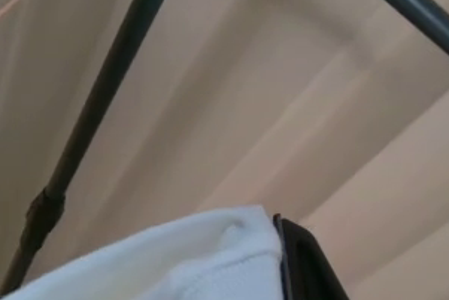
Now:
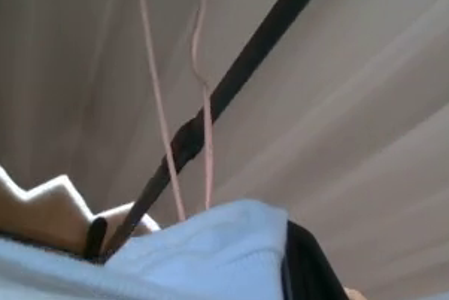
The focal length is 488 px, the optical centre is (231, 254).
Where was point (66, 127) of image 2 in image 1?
out of view
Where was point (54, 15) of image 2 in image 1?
out of view
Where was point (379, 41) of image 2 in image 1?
[243, 140]
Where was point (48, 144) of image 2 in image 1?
out of view
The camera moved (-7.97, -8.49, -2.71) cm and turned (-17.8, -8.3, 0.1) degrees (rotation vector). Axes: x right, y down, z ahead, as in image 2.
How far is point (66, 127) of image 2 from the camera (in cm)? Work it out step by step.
Match in image 1: out of view, so can't triangulate
Estimated depth ≈ 100.4 cm
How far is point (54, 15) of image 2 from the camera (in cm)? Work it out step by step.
Match in image 1: out of view, so can't triangulate
Estimated depth ≈ 68.8 cm
